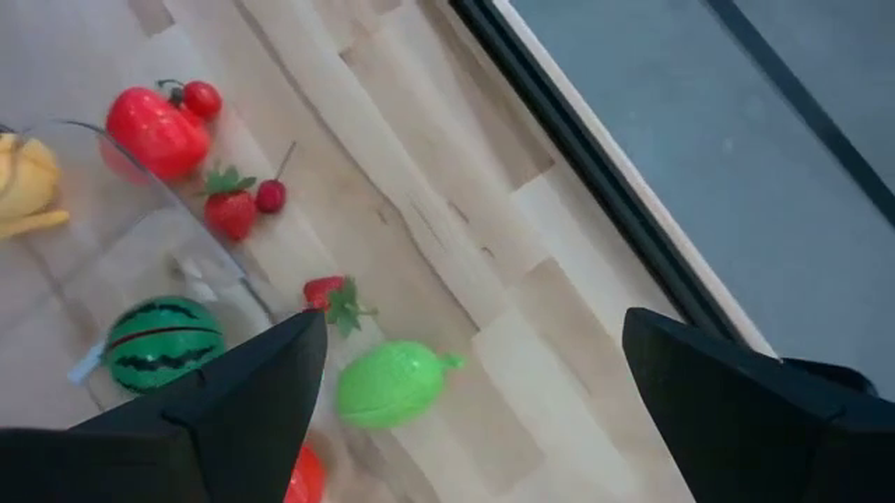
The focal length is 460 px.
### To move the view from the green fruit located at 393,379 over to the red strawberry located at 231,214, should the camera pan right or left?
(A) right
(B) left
B

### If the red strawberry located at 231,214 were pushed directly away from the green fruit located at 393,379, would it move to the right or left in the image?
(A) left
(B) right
A

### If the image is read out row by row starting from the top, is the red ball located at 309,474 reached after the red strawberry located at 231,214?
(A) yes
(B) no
A

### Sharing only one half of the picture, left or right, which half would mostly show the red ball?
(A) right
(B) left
B

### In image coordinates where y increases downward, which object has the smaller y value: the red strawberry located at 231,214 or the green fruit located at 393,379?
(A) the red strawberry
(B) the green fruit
A

